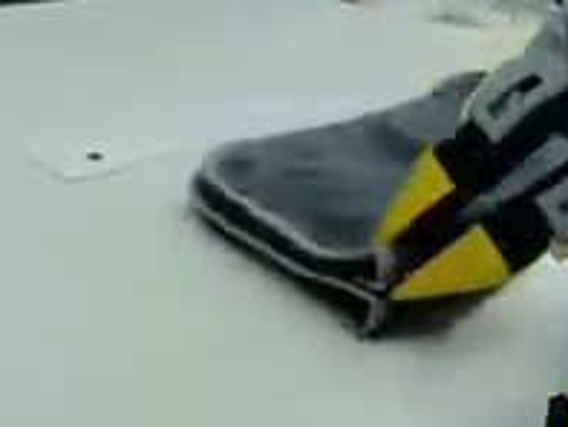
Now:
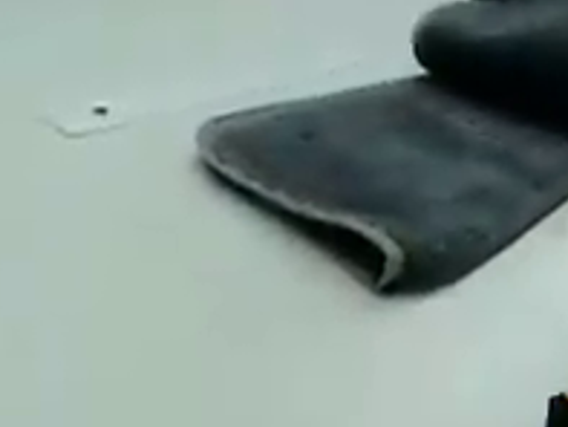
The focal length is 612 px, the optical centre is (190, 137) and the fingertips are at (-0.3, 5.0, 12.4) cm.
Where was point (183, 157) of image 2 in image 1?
[175, 202]
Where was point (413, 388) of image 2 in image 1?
[401, 419]
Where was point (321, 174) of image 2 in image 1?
[311, 216]
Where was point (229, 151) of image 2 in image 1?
[223, 182]
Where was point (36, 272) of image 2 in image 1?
[33, 311]
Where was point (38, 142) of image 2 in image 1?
[33, 181]
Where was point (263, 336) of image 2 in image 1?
[255, 372]
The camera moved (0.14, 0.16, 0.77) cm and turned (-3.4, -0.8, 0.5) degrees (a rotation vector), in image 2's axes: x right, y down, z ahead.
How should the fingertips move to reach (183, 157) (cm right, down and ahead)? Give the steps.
Match in image 1: (175, 202)
Lens distortion: small
With the camera's turn undone = (175, 202) rotated by (3.4, 0.8, -0.5) degrees = (184, 166)
Shift in y = 166 - 157 = 9 px, too small to triangulate
Depth ≈ 33.5 cm
Right of the camera = (x - centre x) × depth / focal length = (183 - 190) × 33.5 / 612 = -0.4 cm
Down from the camera = (y - centre y) × depth / focal length = (157 - 137) × 33.5 / 612 = 1.1 cm
Offset = (right, down, depth) - fingertips = (-0.4, 1.1, 33.5) - (-0.3, 5.0, 12.4) = (-0.1, -3.9, 21.1) cm
Would closing now pinch that exact spot? no
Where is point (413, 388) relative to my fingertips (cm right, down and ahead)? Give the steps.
Match in image 1: (401, 419)
Lens distortion: too large to triangulate
Depth ≈ 18.2 cm
Right of the camera ≈ 7.4 cm
Down from the camera ≈ 8.3 cm
Offset = (right, down, depth) - fingertips = (7.4, 8.3, 18.2) - (-0.3, 5.0, 12.4) = (7.7, 3.3, 5.8) cm
Would closing now pinch that exact spot? no
